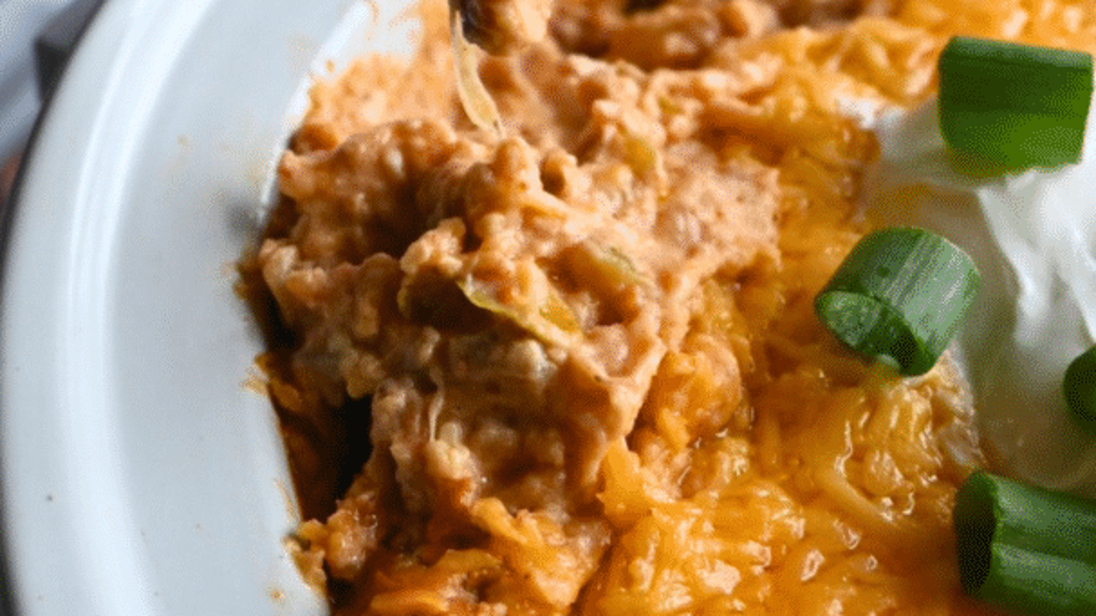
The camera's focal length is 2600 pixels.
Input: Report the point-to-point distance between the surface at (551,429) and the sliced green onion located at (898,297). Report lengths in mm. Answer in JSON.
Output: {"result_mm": 34}
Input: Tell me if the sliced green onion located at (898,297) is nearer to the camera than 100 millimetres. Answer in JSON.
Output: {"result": false}
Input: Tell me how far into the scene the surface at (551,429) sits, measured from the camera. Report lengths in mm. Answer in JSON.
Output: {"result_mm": 230}
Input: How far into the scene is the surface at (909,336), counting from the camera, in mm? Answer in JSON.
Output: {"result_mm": 233}
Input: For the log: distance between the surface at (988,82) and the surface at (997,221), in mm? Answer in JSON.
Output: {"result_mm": 13}
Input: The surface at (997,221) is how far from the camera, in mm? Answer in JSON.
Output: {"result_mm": 246}
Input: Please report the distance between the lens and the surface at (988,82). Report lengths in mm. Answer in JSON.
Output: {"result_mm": 247}
